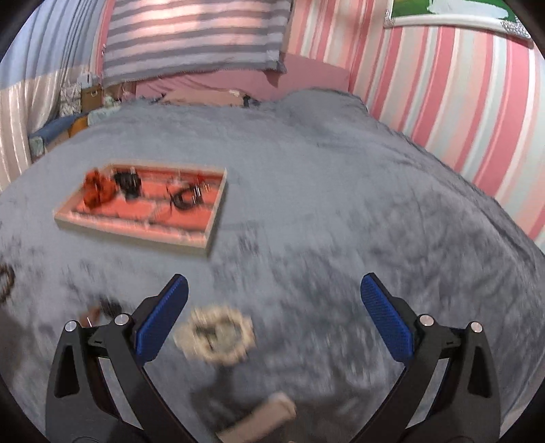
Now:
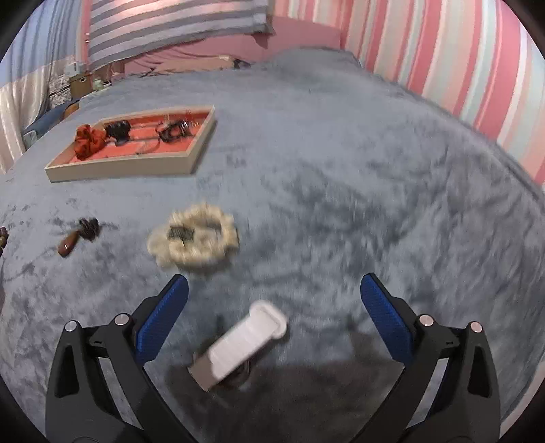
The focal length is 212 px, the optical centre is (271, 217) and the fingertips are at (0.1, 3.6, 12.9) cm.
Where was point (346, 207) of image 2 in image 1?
[347, 300]
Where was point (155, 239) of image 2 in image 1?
[180, 331]
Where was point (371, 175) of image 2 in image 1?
[372, 263]
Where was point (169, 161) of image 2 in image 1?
[184, 242]
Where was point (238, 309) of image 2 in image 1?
[254, 392]
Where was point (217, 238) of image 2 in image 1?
[237, 338]
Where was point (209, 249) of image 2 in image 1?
[232, 351]
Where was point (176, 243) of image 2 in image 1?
[203, 342]
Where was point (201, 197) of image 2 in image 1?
[218, 290]
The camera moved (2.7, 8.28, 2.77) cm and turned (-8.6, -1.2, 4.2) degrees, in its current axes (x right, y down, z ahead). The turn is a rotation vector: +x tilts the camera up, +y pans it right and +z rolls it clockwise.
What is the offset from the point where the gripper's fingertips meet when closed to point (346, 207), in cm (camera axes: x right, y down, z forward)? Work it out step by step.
Match in image 1: (347, 300)
Lens distortion: too large to triangulate
Depth by eye ≈ 25.9 cm
Right of the camera ≈ 9.6 cm
Down from the camera ≈ -1.3 cm
Offset = (right, down, depth) - fingertips = (9.6, -1.3, 25.9) - (0.1, 3.6, 12.9) = (9.5, -4.9, 13.0) cm
Between the fingers? no
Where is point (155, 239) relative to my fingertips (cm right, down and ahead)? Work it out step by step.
Match in image 1: (180, 331)
Lens distortion: too large to triangulate
Depth by eye ≈ 18.8 cm
Right of the camera ≈ -11.7 cm
Down from the camera ≈ 2.2 cm
Offset = (right, down, depth) - fingertips = (-11.7, 2.2, 18.8) - (0.1, 3.6, 12.9) = (-11.8, -1.4, 5.9) cm
Between the fingers? no
